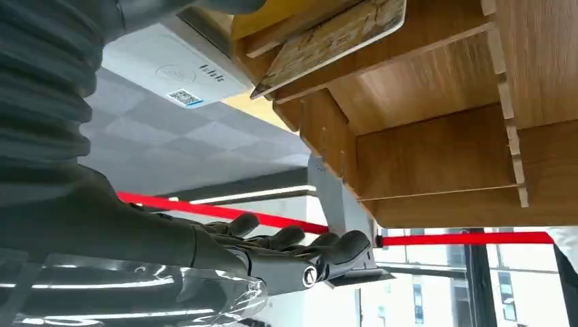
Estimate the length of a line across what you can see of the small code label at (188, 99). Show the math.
True span ≈ 2.4 cm
Edges: (173, 92), (197, 104)
Apparent span = √((197 - 173)² + (104 - 92)²) = 27 px
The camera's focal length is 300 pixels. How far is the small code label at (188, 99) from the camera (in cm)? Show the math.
Distance = focal length × true span / apparent span = 300 × 2.4 / 27 = 26.7 cm
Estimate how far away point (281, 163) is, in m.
3.23
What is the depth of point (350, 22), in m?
0.10
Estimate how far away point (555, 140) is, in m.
0.17
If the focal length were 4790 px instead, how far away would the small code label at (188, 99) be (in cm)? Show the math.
Distance = focal length × true span / apparent span = 4790 × 2.4 / 27 = 425.8 cm
